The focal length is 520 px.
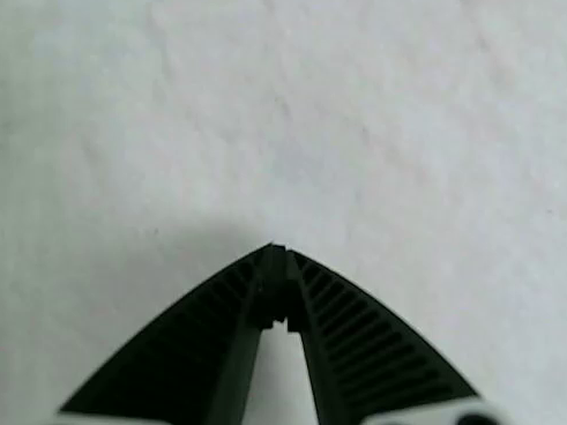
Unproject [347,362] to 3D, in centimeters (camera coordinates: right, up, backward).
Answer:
(1.1, -2.6, -9.1)

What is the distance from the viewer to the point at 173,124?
0.497 feet

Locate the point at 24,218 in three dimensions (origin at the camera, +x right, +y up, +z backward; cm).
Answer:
(-7.5, -0.2, -15.6)

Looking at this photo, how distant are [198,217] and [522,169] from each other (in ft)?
0.292

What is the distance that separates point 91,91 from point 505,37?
11.9cm

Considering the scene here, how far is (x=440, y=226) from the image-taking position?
13.7cm

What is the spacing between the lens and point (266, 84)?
148mm

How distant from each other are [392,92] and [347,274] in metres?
0.051

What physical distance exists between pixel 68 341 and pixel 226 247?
0.051 meters

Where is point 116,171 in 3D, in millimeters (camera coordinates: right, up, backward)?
(-48, 12, -153)

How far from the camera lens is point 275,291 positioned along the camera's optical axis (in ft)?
0.385

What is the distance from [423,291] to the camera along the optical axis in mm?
136

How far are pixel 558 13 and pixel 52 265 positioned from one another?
0.515 feet

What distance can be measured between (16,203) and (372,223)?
0.103m

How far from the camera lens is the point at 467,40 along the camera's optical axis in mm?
140

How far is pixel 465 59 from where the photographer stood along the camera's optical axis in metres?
0.140

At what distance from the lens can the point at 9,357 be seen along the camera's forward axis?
0.153 metres

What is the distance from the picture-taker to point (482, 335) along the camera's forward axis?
0.437 ft
